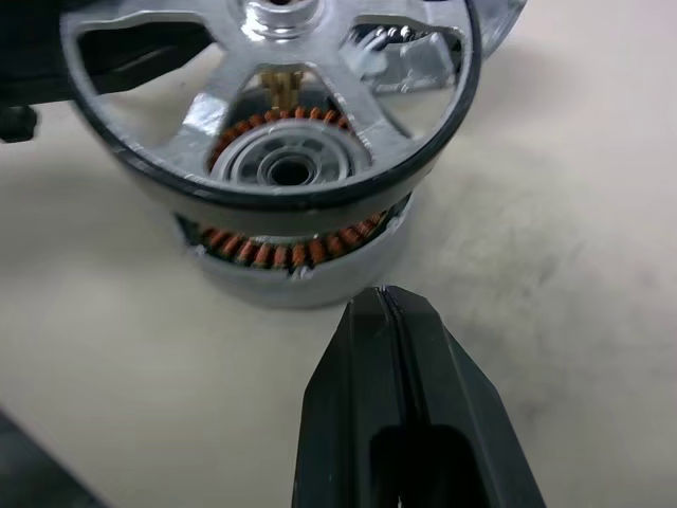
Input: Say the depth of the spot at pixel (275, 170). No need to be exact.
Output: Approximately 15 cm.
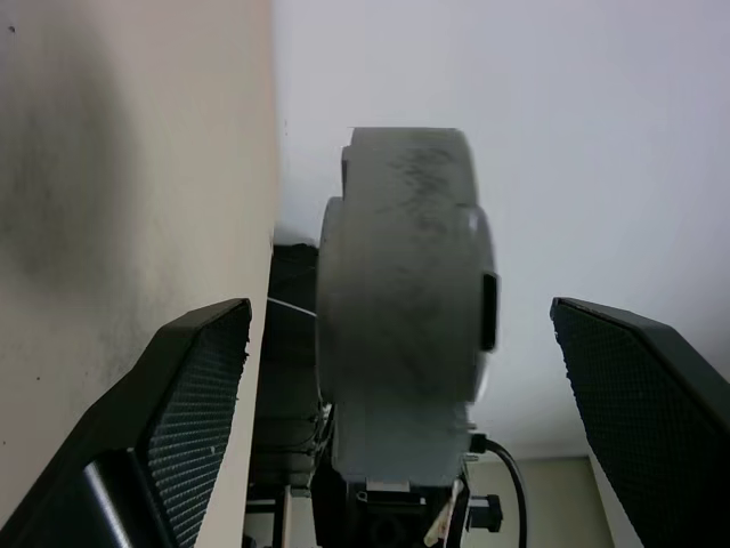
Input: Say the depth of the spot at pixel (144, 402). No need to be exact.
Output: Approximately 6 cm.
